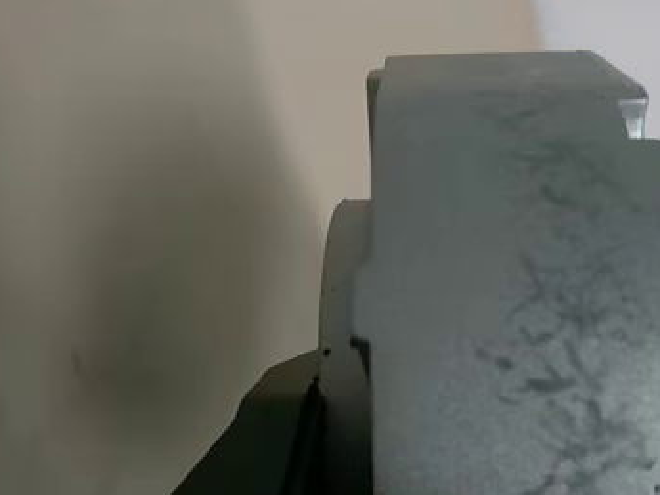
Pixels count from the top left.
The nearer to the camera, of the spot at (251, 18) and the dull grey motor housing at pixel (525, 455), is the dull grey motor housing at pixel (525, 455).
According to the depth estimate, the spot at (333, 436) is 7.4 centimetres from the camera.
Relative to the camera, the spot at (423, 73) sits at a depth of 8.6 centimetres.
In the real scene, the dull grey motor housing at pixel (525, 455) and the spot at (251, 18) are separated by 15.2 centimetres, point to point.
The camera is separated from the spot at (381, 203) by 7.1 centimetres.
